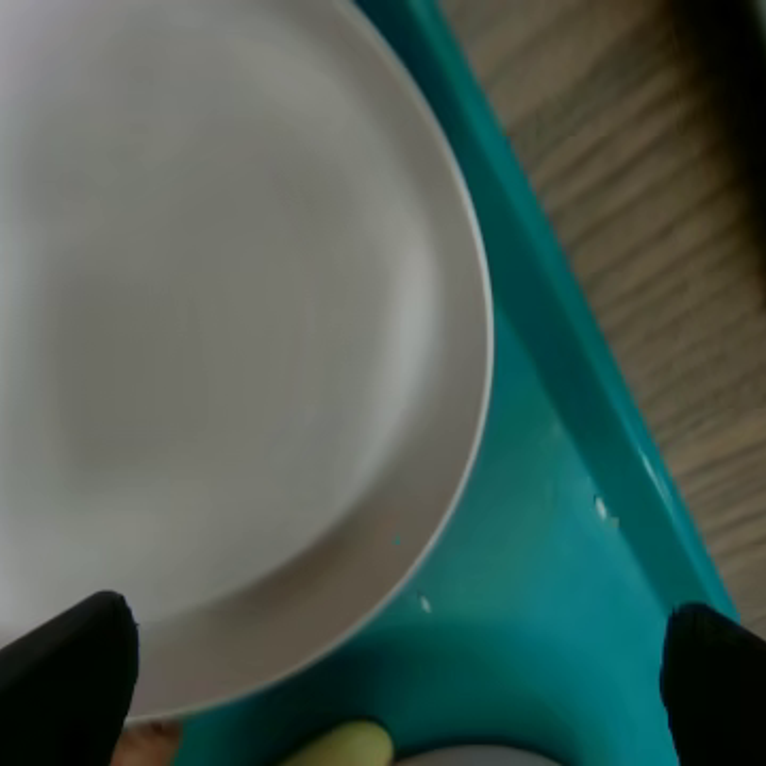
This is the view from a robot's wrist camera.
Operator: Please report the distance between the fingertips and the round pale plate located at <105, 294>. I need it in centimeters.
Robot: It measures 10.2 cm.
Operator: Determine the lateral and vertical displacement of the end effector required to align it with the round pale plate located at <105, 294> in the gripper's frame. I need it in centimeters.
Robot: Move the gripper 6.5 cm to the left and 2.3 cm up.
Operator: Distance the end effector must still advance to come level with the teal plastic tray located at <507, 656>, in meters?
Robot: Roughly 0.079 m.
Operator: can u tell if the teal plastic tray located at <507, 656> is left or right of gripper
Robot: I'm going with right.
